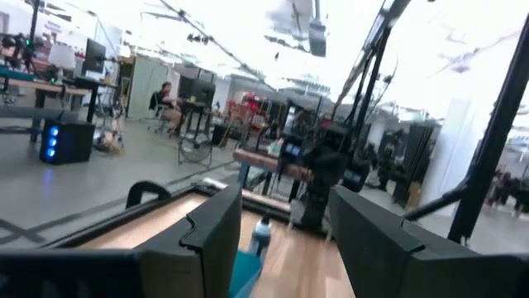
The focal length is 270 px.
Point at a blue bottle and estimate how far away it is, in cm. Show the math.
Pixel: (261, 235)
Endpoints: (252, 235), (271, 240)
Size in the image = sqrt((271 - 252)**2 + (240 - 235)**2) = 20 px
Physical size ~ 3.5 cm
Distance from the camera = focal length * physical size / size in the image = 270 * 3.5 / 20 = 47.2 cm
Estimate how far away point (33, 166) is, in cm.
280.2
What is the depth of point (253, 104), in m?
4.69
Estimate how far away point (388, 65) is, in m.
4.16
